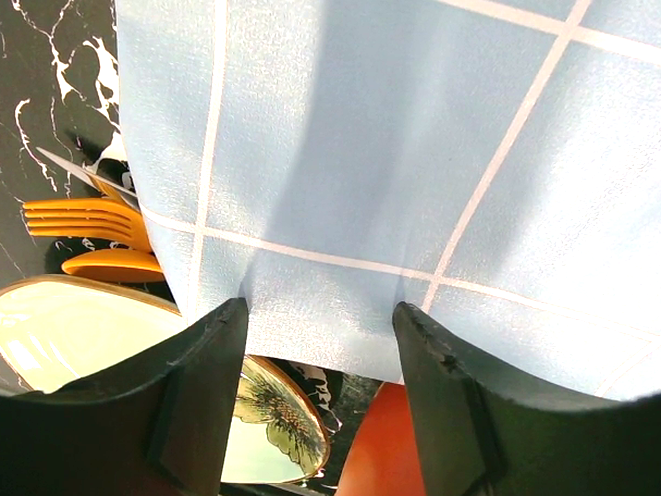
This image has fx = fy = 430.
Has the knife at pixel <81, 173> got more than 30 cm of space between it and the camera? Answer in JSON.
{"estimate": false}
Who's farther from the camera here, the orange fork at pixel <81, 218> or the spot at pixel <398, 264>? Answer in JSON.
{"estimate": "orange fork at pixel <81, 218>"}
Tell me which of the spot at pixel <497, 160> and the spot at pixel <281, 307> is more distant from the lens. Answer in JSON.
{"estimate": "spot at pixel <281, 307>"}
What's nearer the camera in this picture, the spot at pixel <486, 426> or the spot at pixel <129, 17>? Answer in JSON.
{"estimate": "spot at pixel <486, 426>"}
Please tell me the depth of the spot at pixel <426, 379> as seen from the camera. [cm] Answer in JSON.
{"estimate_cm": 11.2}
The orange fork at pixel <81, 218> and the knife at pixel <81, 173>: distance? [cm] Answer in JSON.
{"estimate_cm": 1.8}
